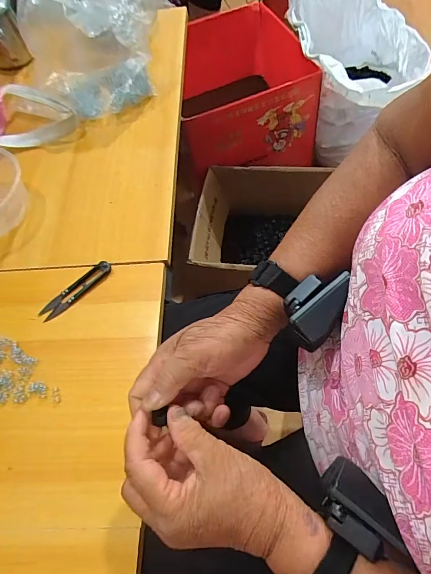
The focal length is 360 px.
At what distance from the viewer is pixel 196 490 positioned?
0.248 m

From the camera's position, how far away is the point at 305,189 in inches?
39.36

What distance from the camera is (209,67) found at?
1.170 metres

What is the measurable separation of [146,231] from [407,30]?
0.692m

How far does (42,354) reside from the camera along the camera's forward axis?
0.443 m

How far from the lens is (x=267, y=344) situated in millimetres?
320

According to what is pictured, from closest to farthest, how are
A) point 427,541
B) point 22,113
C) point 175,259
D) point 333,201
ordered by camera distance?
point 427,541
point 333,201
point 22,113
point 175,259

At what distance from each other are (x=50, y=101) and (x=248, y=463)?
0.618 m

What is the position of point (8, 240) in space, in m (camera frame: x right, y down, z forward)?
(-0.281, -0.061, 0.530)

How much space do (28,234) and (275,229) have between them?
684 millimetres

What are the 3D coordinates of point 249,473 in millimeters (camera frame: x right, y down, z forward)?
(25, 133, 248)

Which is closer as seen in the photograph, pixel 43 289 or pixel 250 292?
pixel 250 292

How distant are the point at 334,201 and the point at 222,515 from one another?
0.839ft

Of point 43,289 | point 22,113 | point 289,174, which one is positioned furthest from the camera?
point 289,174

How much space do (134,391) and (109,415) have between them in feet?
0.374

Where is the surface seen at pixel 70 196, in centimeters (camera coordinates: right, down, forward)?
(-20.8, -13.0, 55.7)

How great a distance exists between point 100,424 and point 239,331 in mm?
209

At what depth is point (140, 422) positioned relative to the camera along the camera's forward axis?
27.8cm

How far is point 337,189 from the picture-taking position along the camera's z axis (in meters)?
0.306

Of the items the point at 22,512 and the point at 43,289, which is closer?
the point at 22,512

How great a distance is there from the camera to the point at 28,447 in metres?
0.398

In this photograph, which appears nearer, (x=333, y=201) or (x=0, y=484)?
(x=333, y=201)

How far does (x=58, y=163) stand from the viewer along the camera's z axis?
58.8 cm
